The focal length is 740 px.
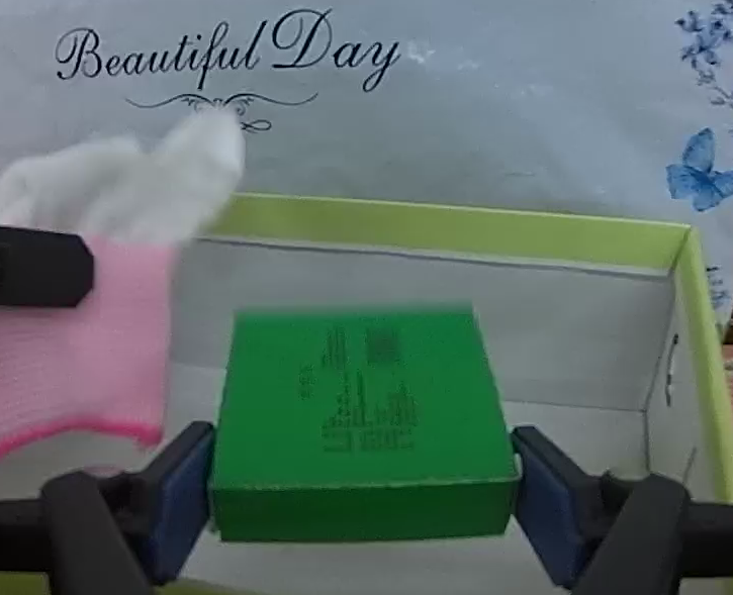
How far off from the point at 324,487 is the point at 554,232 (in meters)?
0.152

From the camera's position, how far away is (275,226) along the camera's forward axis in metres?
0.274

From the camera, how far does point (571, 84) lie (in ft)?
0.946

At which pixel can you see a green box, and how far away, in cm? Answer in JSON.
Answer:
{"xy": [359, 409], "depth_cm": 14.0}

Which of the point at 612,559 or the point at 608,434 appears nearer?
the point at 612,559

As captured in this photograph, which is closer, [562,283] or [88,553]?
[88,553]

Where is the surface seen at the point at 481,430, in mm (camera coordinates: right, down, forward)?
(21, 24, 134)

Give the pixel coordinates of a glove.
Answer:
(77, 349)

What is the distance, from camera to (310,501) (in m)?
0.126

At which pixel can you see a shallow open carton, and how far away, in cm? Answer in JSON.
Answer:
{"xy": [703, 332], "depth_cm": 19.7}

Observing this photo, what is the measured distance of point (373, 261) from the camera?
0.887 feet

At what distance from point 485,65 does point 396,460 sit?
209mm

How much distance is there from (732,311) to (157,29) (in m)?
0.298

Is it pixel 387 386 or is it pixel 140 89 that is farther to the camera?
pixel 140 89

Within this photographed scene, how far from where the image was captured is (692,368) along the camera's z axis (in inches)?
7.78

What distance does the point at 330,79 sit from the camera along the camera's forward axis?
1.018ft

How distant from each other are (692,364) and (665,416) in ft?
0.134

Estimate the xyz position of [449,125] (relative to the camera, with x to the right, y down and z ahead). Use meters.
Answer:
(0.035, -0.072, 0.309)

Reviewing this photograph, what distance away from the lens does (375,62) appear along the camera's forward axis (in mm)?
303

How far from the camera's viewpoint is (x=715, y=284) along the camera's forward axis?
31.8 centimetres
